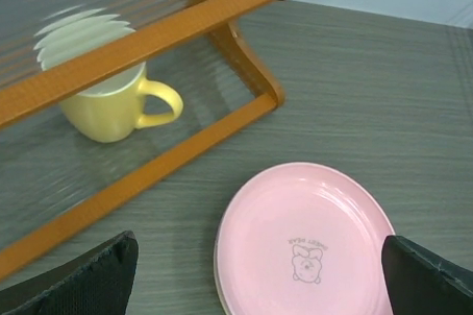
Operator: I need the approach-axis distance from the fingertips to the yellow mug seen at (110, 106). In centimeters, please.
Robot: 18.8 centimeters
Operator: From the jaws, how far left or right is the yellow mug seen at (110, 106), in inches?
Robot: Left 5.1 inches
